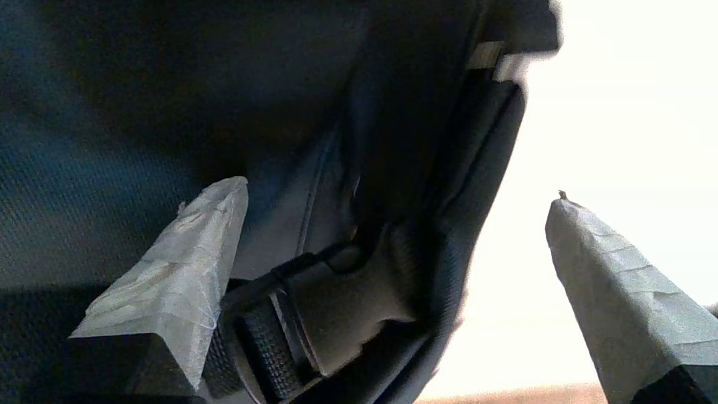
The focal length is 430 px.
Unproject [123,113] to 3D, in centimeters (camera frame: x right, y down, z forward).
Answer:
(-8.4, -3.1, 15.4)

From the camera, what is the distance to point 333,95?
179 mm

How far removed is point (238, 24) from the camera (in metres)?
0.164

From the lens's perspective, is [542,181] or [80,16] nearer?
[80,16]

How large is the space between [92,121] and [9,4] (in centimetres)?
3.9

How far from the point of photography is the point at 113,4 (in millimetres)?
144

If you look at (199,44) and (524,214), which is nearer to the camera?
(199,44)

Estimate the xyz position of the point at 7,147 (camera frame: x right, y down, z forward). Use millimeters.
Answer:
(-113, -18, 139)

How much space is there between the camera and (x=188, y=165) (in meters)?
0.169

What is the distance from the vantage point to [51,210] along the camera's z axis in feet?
0.493

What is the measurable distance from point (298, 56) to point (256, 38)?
17mm

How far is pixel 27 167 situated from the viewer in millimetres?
144

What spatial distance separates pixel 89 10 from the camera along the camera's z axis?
0.141 m

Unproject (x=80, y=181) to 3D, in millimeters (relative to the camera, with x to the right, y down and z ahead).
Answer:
(-99, -7, 153)

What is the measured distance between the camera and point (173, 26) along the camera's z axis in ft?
0.499

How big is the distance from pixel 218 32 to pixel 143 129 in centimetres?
4.5

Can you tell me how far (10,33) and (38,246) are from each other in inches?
2.74

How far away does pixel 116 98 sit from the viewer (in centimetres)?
15.1

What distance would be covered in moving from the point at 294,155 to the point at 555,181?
207 millimetres

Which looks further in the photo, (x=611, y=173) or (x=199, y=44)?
(x=611, y=173)

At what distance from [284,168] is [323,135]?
2.0cm
